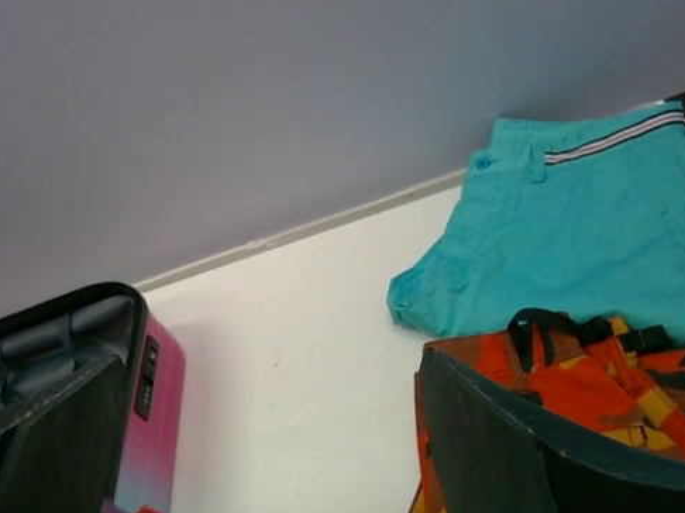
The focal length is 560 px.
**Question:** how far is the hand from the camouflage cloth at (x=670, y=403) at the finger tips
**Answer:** about 37.5 cm

